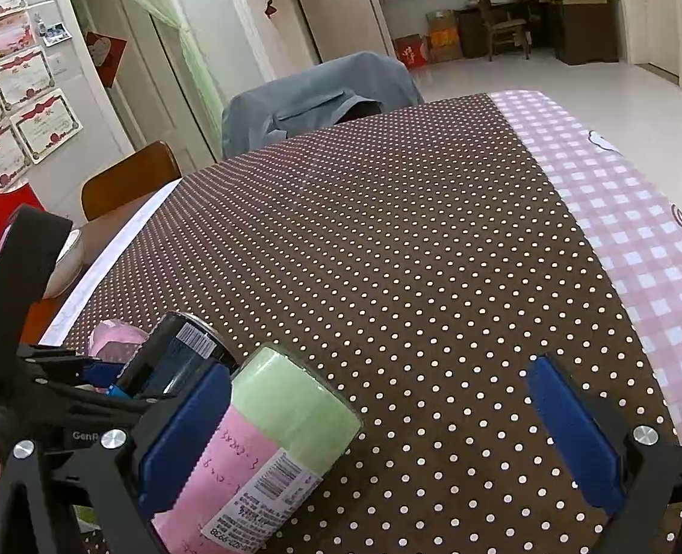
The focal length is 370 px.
From the camera's point of view, which is nearer: the pink checked strip at (680, 275) or the grey-draped chair at (319, 94)?
The pink checked strip
How much depth separates the cup at (180, 353) from the brown dotted tablecloth at (409, 257)?
0.083 m
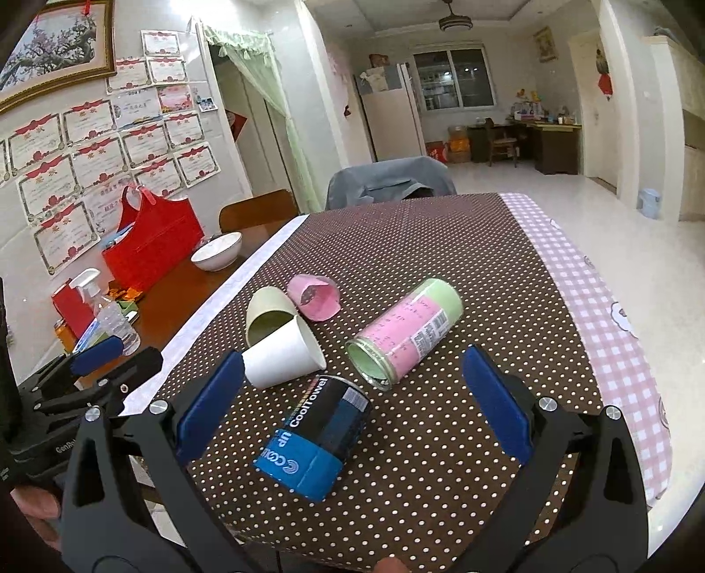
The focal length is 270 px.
From the camera's point of view, which is nearer: the black can at (321, 437) or the surface at (259, 139)?
The black can at (321, 437)
How much depth separates the surface at (139, 130) from the surface at (570, 195)?
1.253 m
